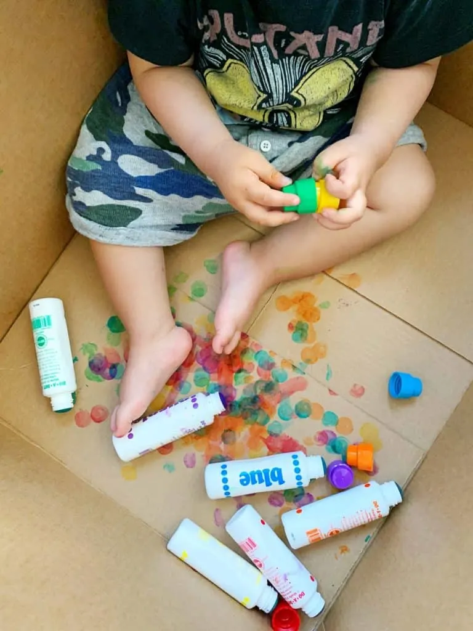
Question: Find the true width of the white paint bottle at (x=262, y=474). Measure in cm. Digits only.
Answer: 3.4

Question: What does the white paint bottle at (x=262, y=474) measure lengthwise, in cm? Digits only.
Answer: 12.4

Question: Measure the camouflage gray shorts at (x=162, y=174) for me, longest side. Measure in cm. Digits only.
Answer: 36.1

